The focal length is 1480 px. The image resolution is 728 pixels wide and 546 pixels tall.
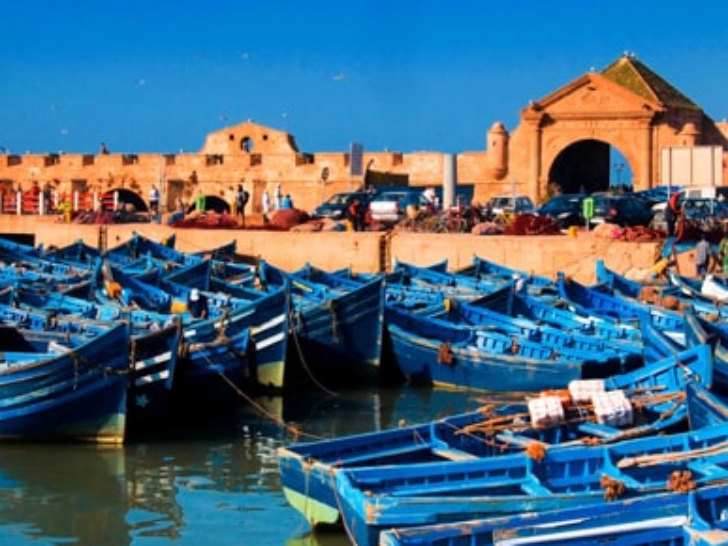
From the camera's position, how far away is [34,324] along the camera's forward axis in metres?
17.7

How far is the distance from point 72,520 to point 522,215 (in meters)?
18.7

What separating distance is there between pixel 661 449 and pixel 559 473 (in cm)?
80

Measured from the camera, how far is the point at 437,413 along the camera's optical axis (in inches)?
658

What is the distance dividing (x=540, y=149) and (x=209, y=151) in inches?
459

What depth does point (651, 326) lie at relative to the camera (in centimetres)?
1669

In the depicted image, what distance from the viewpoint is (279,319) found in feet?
54.5

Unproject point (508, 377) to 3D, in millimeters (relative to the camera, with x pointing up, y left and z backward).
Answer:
(-1215, -1685, -17255)

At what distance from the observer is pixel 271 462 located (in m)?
13.9

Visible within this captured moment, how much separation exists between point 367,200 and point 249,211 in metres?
7.92

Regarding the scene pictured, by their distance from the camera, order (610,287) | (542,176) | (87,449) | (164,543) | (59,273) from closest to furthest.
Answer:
1. (164,543)
2. (87,449)
3. (610,287)
4. (59,273)
5. (542,176)

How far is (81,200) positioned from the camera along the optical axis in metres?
40.7

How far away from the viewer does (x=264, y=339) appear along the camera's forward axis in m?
16.6

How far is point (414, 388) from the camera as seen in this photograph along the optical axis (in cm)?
1819

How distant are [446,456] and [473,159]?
2888cm

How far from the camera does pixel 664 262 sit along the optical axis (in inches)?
964

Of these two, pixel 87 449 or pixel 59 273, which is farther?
pixel 59 273

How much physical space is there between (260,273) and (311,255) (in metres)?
6.10

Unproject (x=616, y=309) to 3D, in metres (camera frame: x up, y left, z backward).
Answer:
(-0.51, -3.47, -20.45)

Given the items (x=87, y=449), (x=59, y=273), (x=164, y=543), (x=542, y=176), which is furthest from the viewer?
(x=542, y=176)

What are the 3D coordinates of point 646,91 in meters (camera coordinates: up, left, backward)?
(4.60, -7.15, -37.69)

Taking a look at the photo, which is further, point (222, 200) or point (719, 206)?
point (222, 200)

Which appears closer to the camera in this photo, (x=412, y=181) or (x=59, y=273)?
(x=59, y=273)
